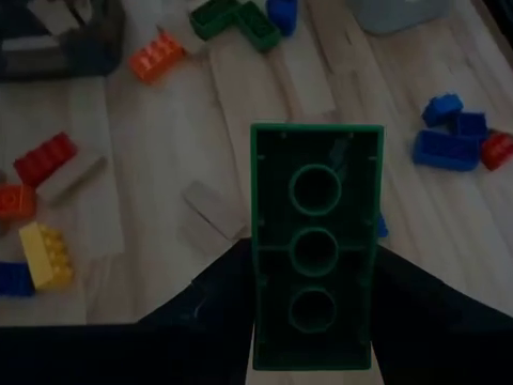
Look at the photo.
To slide the small blue brick at [447, 151] toward the long green brick at [315, 162], which way should I push it, right or left, from the camera's view?
a. left
b. right
Answer:
a
Should a person facing the camera turn left to look at the yellow brick at [45, 249]?
a. no
b. yes
Answer:
a
Would nudging the long green brick at [315, 162] rightward in the camera's view give it more room from the small blue brick at [447, 151]?
a. no
b. yes
Answer:
a
In a camera frame with z pointing forward, is the z-offset from the small blue brick at [447, 151] to the long green brick at [315, 162] negative or positive?
a. positive
b. negative
Answer:
b
After a pan to centre the yellow brick at [45, 249] that goes twice as far as needed, on which side of centre does the yellow brick at [45, 249] end up, left or right?
a. right
b. left
Answer:
a
